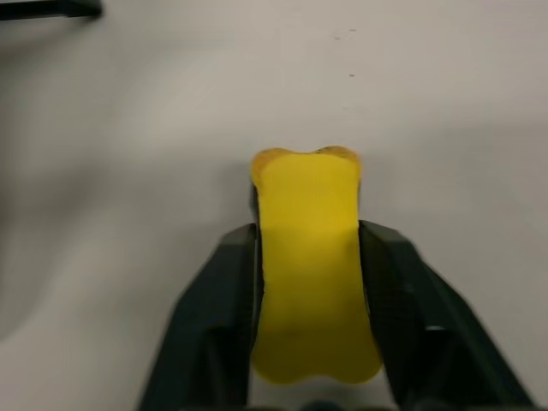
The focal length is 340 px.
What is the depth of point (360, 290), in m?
0.089
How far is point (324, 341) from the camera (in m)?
0.087
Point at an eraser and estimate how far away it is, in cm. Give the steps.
Pixel: (308, 290)
Endpoints: (317, 151), (317, 375)
Apparent span = 375 - 151 = 224 px
True span ≈ 6.2 cm
Distance = focal length * true span / apparent span = 340 * 6.2 / 224 = 9.4 cm
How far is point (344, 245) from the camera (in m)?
0.093
